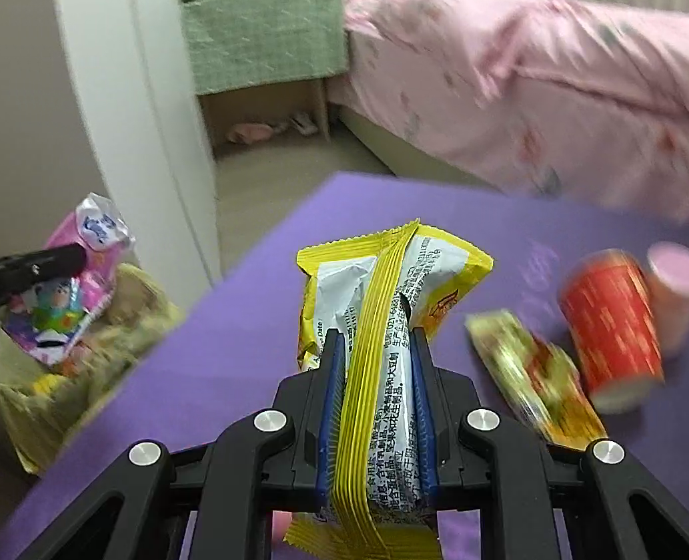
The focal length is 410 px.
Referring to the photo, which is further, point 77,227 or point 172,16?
point 172,16

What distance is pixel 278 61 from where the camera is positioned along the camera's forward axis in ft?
5.20

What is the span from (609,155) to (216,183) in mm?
1579

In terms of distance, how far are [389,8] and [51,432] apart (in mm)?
1182

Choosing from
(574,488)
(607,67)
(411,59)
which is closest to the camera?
(574,488)

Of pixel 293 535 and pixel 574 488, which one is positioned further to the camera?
pixel 293 535

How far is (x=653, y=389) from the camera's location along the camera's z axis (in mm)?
224

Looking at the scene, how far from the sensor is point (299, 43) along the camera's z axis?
1.54 meters

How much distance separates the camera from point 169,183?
2.456ft

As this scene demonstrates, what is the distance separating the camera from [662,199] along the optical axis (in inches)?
17.00

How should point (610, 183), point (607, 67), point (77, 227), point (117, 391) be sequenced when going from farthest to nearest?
point (610, 183), point (607, 67), point (117, 391), point (77, 227)

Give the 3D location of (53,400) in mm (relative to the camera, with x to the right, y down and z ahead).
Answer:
(-262, 114, 292)

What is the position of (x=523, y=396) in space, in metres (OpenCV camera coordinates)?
(0.105, 0.071, 0.224)

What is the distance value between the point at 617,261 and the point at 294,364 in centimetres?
24.2

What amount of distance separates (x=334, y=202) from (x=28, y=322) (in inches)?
14.17

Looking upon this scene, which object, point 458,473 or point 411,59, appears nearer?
point 458,473

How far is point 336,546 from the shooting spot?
0.09m

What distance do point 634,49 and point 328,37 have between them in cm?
140.9

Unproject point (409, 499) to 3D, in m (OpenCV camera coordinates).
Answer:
(0.013, 0.048, 0.080)

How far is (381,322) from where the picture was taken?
111mm

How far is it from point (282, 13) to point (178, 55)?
0.59m

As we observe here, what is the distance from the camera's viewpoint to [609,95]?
0.48 metres

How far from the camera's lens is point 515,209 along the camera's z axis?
16.20 inches
